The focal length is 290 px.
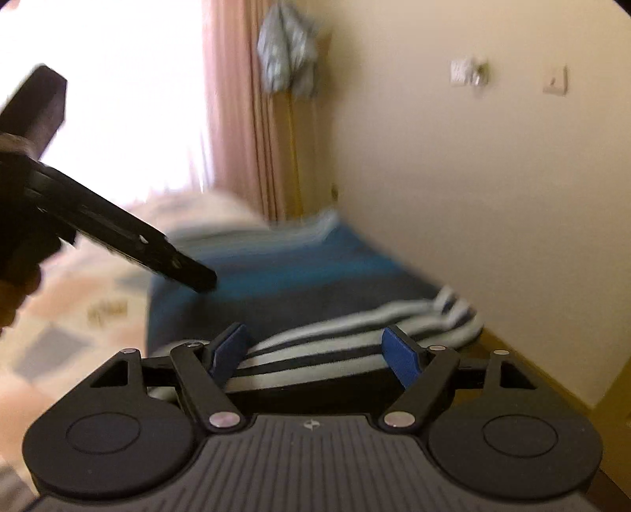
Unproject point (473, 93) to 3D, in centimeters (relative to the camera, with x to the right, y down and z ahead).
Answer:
(57.4, -62.7, 80.5)

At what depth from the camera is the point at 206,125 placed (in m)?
1.605

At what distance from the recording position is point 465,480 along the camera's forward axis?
0.124 ft

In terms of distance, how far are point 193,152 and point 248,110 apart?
0.434 meters

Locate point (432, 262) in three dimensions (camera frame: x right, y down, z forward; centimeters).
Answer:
(54.8, -2.9, 129.2)

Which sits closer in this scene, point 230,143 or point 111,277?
point 111,277

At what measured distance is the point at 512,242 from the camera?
2.820ft

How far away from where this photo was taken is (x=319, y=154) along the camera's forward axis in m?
1.994

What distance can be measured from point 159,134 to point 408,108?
56.22 inches

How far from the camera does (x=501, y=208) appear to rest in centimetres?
86.9

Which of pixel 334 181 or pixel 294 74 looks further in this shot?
pixel 334 181

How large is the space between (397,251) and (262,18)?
66.18 inches

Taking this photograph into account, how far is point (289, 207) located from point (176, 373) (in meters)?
2.024

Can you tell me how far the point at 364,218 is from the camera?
172.1cm

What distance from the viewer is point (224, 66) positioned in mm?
1438

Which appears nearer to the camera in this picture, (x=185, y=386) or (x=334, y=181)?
(x=185, y=386)

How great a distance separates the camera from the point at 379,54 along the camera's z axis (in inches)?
44.92

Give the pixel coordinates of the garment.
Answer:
(296, 280)
